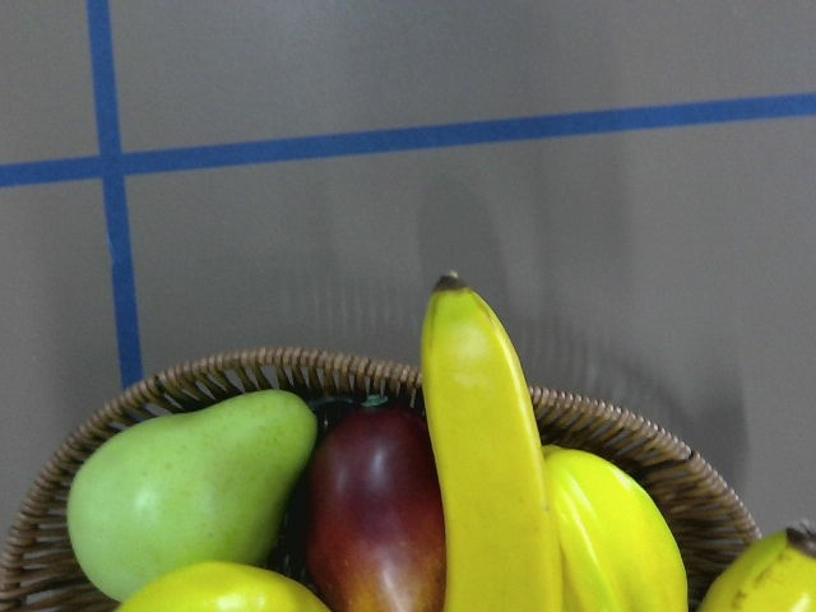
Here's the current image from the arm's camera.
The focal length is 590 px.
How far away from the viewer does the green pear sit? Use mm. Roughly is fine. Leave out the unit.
189
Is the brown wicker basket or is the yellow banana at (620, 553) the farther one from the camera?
brown wicker basket
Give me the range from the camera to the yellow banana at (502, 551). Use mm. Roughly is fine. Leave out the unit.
164
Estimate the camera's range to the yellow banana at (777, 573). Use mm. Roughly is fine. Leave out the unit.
173
